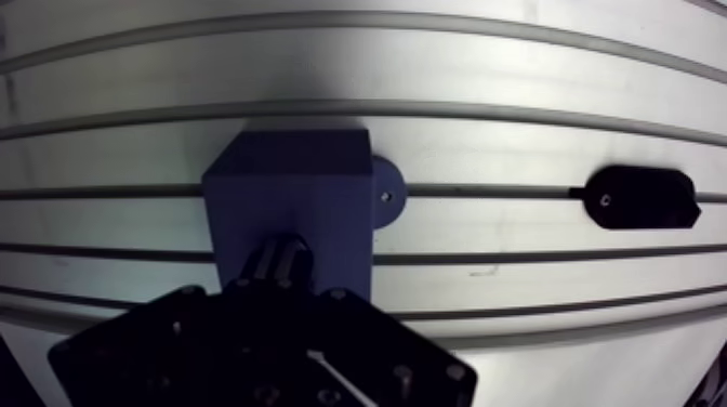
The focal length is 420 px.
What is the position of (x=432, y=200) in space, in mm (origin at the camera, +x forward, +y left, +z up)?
(252, -45, 9)

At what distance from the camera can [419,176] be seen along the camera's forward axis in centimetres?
24.5

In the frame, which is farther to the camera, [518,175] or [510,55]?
[518,175]

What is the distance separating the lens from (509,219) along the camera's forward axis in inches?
10.19

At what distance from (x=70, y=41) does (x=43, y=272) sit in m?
0.198

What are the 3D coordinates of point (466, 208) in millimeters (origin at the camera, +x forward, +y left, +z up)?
(255, -67, 4)

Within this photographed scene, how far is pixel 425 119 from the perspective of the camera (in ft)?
0.752

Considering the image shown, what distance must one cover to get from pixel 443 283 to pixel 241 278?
0.175 m

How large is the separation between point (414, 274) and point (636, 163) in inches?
6.96

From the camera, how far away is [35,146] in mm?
228

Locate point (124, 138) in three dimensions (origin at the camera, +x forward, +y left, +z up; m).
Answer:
(0.229, 0.148, 0.049)

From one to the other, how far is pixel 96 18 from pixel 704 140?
434mm

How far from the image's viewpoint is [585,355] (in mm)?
311

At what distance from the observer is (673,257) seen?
0.913 ft

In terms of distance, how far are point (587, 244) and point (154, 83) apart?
1.013ft

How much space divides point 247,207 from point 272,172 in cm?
1.9

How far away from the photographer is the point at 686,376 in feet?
1.123

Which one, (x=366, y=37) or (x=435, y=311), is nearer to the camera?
(x=366, y=37)

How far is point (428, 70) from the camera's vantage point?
0.216m

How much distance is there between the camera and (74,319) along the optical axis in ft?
0.986
